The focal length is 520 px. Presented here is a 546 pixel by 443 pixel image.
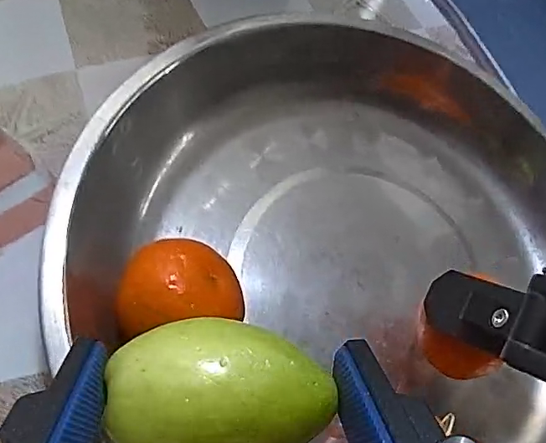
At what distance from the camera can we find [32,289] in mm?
164

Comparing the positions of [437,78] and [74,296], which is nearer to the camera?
[74,296]

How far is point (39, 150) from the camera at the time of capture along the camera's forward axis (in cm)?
18.7

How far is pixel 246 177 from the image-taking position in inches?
8.07

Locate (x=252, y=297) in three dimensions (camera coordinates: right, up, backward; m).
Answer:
(-0.007, -0.028, -0.185)

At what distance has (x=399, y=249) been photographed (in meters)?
0.211

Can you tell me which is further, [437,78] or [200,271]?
[437,78]

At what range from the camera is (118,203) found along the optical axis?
0.555 feet

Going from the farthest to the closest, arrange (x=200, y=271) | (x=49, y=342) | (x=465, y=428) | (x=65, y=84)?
(x=65, y=84) → (x=465, y=428) → (x=200, y=271) → (x=49, y=342)

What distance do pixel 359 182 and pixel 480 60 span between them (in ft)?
0.457

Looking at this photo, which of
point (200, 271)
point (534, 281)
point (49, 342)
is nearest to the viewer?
point (534, 281)

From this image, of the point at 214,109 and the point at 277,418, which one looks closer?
the point at 277,418

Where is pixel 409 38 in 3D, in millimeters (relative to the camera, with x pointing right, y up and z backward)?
(65, 85, -224)

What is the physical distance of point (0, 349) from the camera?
152mm

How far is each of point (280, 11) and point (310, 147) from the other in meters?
0.090

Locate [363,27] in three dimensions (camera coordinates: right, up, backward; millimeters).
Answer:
(43, 87, -219)

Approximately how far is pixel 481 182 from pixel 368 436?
0.175m

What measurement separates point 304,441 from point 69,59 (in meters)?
0.184

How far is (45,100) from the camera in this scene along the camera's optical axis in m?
0.196

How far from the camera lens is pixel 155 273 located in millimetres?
146

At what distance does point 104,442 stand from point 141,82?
121 millimetres

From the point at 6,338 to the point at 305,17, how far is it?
17.5 centimetres

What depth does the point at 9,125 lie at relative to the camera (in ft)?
0.615
